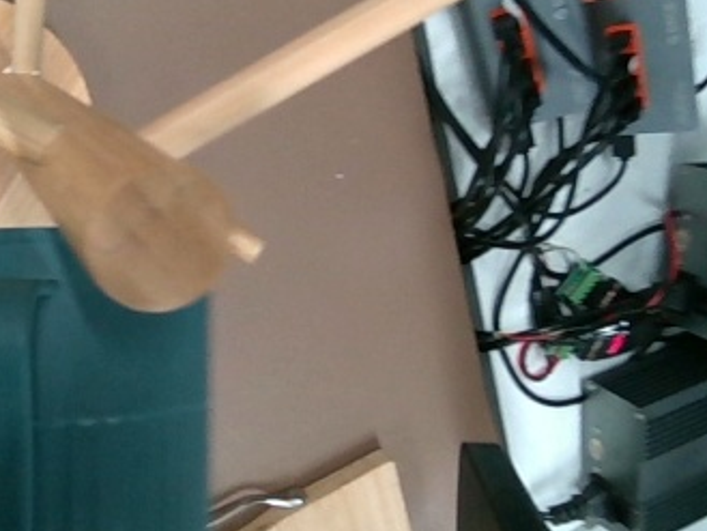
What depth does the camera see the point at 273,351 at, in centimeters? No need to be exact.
50 cm
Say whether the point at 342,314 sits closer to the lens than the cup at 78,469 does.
No
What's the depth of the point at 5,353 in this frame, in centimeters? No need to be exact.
15 cm
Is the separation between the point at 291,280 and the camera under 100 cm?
Yes
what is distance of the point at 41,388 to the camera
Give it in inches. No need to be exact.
6 in
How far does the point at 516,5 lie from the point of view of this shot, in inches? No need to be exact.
18 in
